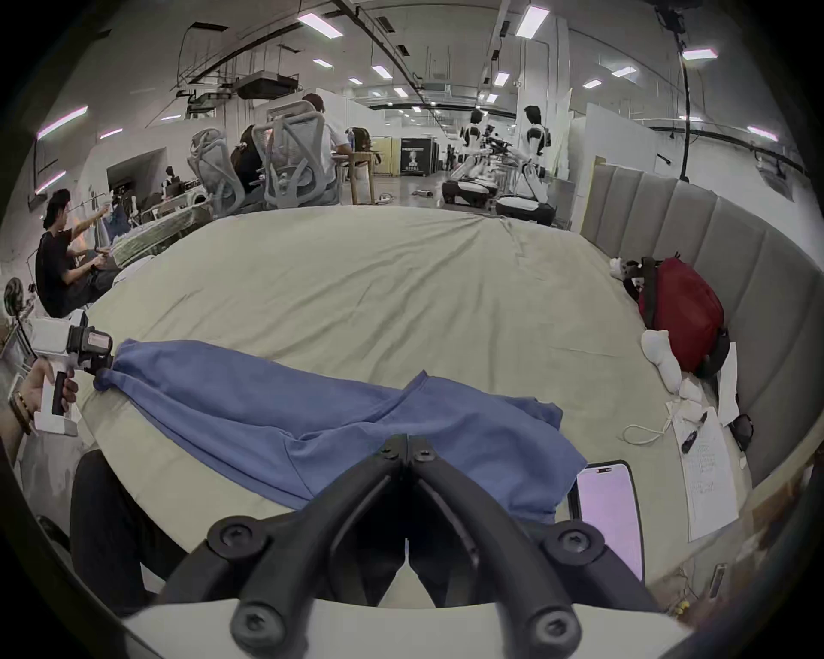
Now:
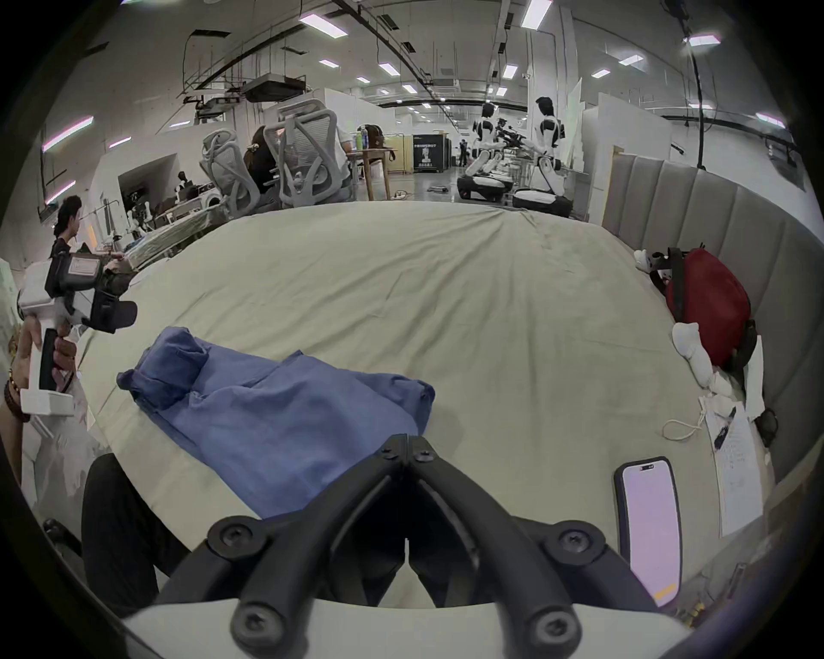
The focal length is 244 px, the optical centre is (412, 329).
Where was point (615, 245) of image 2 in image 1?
[591, 253]
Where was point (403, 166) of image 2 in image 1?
[389, 169]
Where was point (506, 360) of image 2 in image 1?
[466, 365]
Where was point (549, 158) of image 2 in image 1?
[534, 166]
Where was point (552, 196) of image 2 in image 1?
[536, 203]
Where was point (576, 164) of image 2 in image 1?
[561, 172]
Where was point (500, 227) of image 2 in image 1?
[476, 235]
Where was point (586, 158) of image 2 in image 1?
[571, 167]
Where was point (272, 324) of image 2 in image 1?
[249, 326]
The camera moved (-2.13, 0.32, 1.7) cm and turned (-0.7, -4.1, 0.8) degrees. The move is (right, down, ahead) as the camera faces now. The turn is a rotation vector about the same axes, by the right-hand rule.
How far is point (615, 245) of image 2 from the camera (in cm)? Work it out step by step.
Same point in image 1: (591, 253)
Lens distortion: too large to triangulate
Estimated depth ≈ 60.1 cm
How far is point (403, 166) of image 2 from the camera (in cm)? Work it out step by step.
Same point in image 1: (389, 169)
Lens distortion: too large to triangulate
Estimated depth ≈ 583.7 cm
